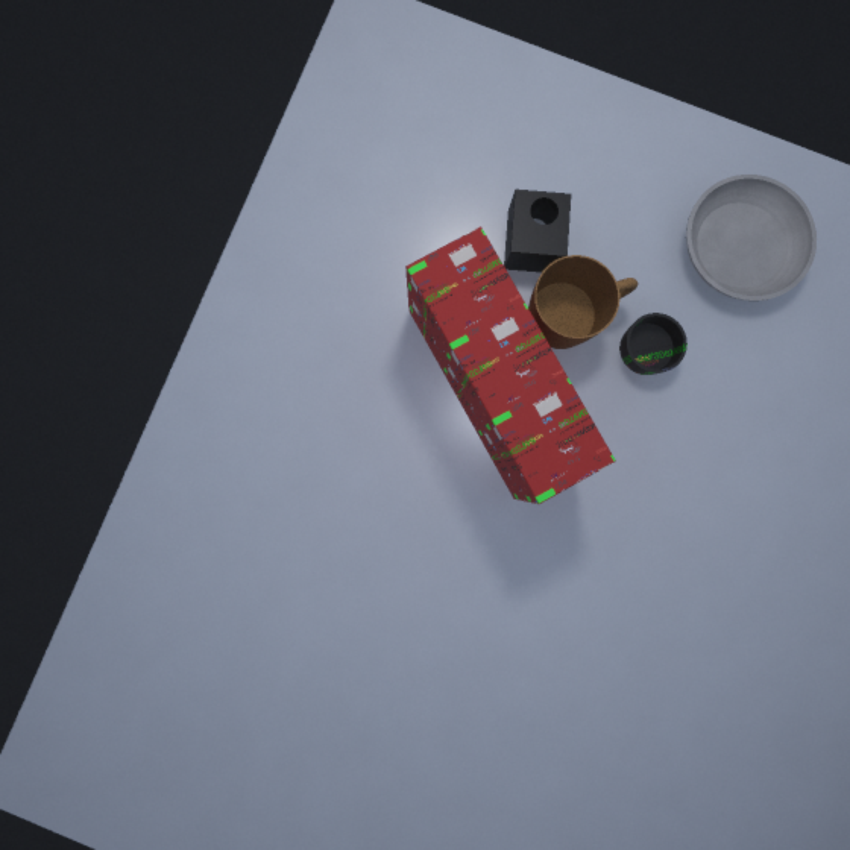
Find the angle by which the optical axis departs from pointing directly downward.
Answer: 5°
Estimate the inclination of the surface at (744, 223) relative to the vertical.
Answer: 90°
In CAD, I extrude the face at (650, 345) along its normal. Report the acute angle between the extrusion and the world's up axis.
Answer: 0°
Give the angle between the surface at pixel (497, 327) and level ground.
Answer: 0°
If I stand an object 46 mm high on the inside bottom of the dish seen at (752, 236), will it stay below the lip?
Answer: no
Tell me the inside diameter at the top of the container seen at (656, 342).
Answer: 52 mm
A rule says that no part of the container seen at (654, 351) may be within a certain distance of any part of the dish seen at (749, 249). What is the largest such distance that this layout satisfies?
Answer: 52 mm
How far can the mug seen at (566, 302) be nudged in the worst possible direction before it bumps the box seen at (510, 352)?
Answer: 24 mm
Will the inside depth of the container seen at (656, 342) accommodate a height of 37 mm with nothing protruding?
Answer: no
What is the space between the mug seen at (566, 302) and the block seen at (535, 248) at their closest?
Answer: 7 mm
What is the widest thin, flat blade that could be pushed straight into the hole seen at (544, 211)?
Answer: 27 mm
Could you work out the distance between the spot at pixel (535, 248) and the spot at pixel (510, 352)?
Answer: 150 mm
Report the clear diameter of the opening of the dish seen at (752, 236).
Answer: 119 mm
